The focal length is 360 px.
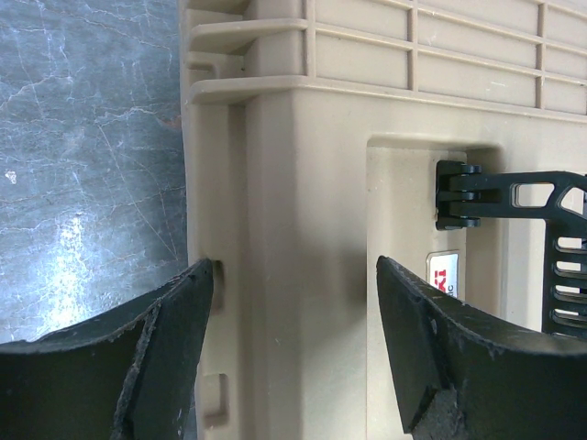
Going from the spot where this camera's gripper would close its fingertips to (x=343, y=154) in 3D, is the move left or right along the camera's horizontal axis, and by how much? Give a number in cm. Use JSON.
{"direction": "right", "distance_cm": 2.0}

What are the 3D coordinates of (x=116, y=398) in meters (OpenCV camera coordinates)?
(-0.036, 0.035, 0.071)

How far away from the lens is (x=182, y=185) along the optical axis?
1.041ft

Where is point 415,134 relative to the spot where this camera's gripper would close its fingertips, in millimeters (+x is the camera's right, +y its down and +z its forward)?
(55, -59, 13)

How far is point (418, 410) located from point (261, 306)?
67 mm

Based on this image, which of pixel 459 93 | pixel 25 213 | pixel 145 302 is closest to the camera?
pixel 145 302

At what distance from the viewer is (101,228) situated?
29.2cm

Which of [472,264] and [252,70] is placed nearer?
[252,70]

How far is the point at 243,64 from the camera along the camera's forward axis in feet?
0.49

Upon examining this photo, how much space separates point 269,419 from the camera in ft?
0.47

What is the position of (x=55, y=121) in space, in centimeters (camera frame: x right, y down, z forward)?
(-18.8, -7.7, 27.4)

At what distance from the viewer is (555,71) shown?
210 millimetres

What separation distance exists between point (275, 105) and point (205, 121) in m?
0.03

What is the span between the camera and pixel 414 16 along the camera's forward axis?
0.15 meters

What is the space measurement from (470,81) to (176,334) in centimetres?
17.4

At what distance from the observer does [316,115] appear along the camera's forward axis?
135 millimetres

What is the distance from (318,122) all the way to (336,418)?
0.388 ft

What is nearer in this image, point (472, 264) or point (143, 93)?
point (472, 264)

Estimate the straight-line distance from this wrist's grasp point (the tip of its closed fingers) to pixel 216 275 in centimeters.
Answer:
3.2

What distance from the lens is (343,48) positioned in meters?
0.14

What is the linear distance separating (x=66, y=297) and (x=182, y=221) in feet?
0.35

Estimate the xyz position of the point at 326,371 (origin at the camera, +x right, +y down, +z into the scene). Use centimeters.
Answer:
(1.1, 6.0, 14.3)

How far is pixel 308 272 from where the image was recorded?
13.8 cm

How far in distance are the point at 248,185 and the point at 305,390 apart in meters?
0.09

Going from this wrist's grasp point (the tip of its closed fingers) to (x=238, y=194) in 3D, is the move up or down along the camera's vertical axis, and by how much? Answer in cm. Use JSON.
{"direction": "up", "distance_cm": 3.1}

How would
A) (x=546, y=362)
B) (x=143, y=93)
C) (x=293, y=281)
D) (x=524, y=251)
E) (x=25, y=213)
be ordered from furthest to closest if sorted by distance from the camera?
(x=143, y=93) → (x=25, y=213) → (x=524, y=251) → (x=293, y=281) → (x=546, y=362)

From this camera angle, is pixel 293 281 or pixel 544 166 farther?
pixel 544 166
